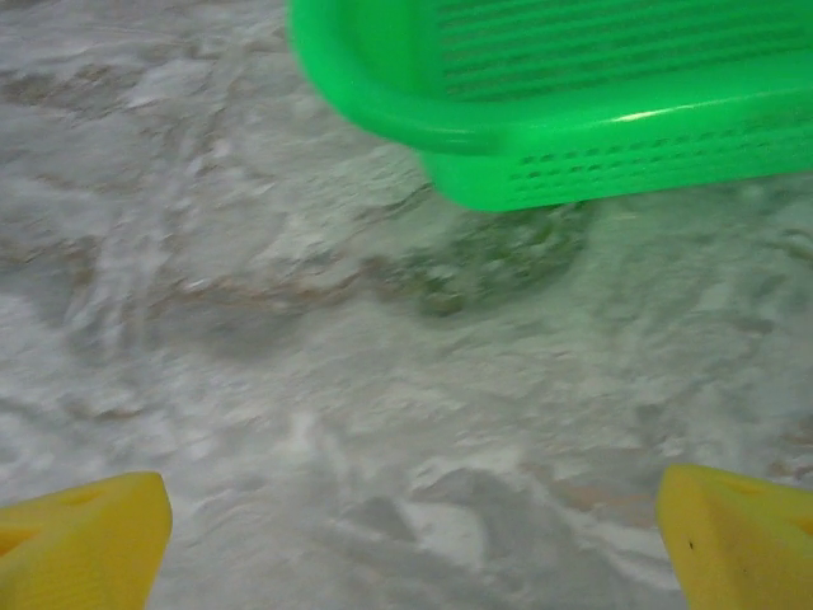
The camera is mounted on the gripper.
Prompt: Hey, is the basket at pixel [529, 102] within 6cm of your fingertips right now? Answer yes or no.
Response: No.

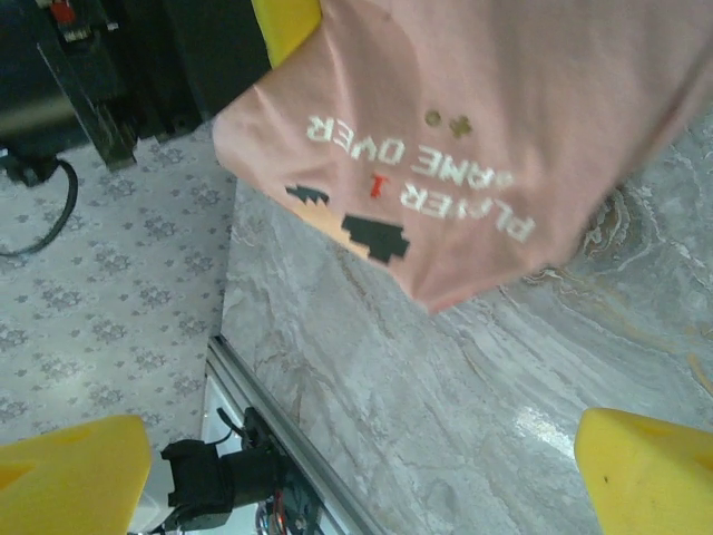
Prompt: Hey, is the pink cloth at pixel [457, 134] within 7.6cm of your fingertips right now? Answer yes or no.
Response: No.

